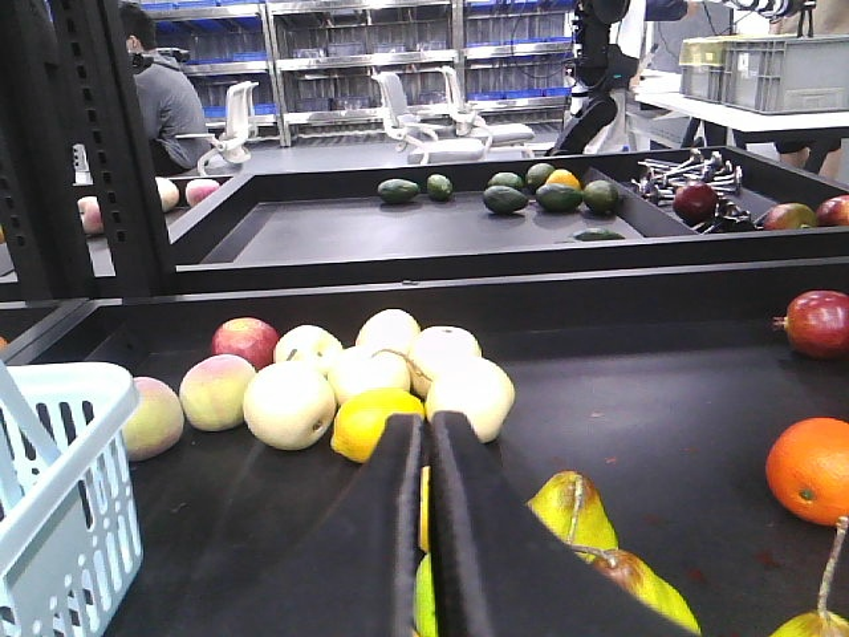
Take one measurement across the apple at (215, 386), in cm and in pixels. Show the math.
Real size ≈ 7.9 cm
Endpoints: (204, 430), (224, 354)
Apparent size = sqrt((224 - 204)^2 + (430 - 354)^2) = 79 px
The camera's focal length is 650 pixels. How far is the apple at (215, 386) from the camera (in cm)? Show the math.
Depth = focal length * real size / apparent size = 650 * 7.9 / 79 = 65.0 cm
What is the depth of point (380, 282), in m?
0.941
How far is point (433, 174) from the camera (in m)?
1.566
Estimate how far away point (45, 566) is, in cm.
36.0
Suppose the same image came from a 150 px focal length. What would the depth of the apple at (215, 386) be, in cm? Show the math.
Depth = focal length * real size / apparent size = 150 * 7.9 / 79 = 15.0 cm
